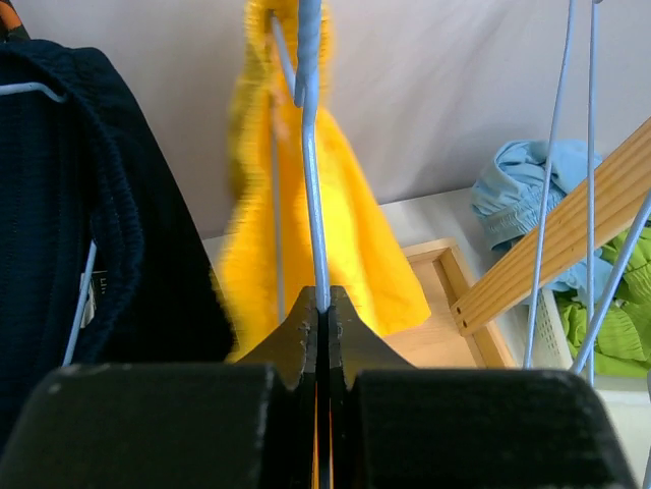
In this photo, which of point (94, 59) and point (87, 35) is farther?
point (87, 35)

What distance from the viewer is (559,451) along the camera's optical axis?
0.099ft

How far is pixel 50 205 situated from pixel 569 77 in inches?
24.30

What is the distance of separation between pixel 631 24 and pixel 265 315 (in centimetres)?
57.1

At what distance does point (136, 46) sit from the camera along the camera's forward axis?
0.34m

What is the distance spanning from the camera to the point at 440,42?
424 millimetres

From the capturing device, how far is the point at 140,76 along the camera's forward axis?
360mm

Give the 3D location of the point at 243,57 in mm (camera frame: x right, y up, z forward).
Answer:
(-81, 179, 373)

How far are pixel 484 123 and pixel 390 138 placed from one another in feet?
0.49

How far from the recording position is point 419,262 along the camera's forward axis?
2.055 feet

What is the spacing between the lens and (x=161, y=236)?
26.3cm

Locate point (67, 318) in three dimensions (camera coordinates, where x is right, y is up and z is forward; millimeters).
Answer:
(-134, -36, 202)

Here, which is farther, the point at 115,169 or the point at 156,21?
the point at 156,21

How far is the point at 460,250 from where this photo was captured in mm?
603

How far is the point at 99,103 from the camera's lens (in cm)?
22.4

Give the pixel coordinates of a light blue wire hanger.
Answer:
(310, 153)

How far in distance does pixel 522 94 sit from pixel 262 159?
44.7 centimetres

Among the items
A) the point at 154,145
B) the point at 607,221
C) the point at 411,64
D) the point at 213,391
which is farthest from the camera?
the point at 411,64
